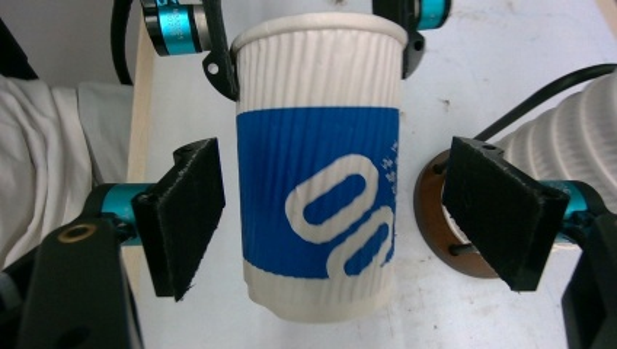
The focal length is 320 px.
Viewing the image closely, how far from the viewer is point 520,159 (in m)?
0.17

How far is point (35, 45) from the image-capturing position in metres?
0.90

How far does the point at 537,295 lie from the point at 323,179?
24.6 cm

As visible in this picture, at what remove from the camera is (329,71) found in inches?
3.64

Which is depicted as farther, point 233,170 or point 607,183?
point 233,170

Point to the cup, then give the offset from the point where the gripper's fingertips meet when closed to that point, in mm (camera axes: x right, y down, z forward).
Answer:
[320,189], offset (-5, -2, -15)

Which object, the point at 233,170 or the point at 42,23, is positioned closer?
the point at 233,170

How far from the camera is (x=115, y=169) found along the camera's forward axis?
32.3 centimetres

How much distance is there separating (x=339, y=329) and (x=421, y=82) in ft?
0.75

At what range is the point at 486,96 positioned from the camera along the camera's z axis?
307 mm

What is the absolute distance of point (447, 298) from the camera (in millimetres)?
232

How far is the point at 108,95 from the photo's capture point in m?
0.34

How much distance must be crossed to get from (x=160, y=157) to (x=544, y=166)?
241mm

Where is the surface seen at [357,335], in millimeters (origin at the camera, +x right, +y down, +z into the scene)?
(33, 109, 213)

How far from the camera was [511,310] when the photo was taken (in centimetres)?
23.7

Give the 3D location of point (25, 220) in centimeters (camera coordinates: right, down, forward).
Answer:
(-22.8, 3.8, 25.3)

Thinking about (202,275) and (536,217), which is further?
(202,275)

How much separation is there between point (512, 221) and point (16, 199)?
330mm
